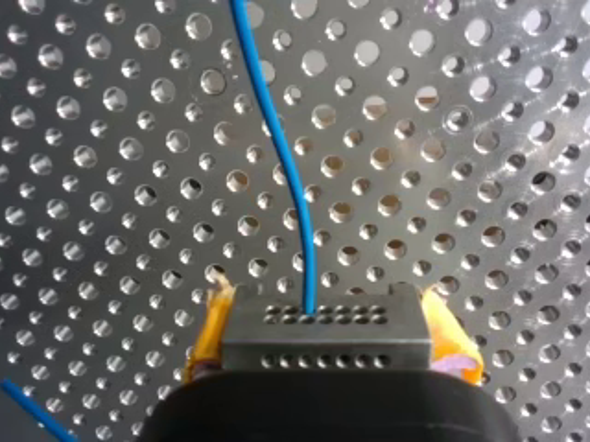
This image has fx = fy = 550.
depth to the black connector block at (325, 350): 103 millimeters
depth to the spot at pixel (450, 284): 239 millimeters
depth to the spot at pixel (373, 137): 217 millimeters
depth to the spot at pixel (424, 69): 206 millimeters
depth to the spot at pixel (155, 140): 228 millimeters
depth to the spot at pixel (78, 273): 254 millimeters
